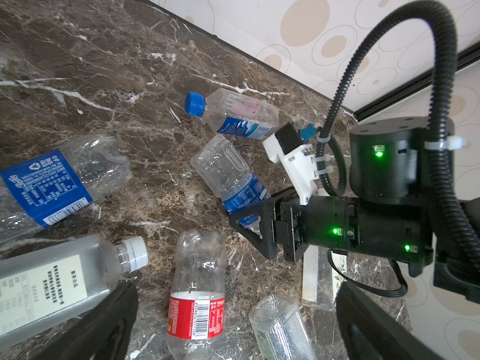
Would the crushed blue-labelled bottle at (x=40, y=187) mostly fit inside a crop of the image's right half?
No.
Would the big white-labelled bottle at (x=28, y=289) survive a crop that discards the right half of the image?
Yes.
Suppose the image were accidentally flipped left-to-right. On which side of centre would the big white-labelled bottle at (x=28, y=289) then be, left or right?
Right.
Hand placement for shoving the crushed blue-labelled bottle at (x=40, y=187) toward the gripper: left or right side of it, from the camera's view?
Left.
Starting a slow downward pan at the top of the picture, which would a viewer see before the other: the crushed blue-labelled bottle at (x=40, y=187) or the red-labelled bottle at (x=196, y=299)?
The crushed blue-labelled bottle.
